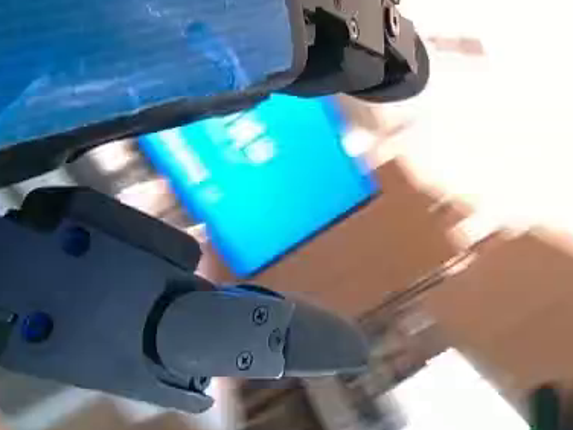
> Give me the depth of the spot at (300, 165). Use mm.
1236 millimeters
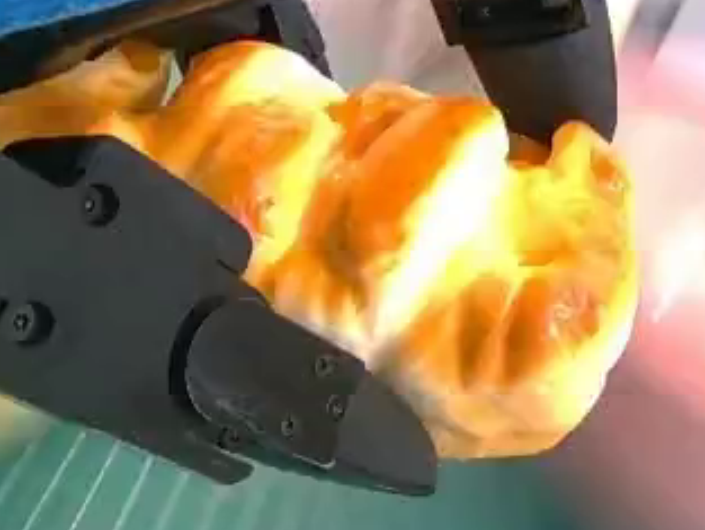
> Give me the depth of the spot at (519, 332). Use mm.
115 millimeters
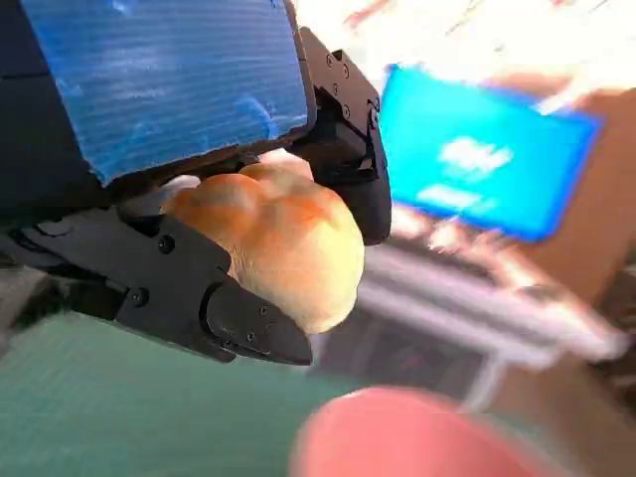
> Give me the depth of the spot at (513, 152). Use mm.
1059 millimeters
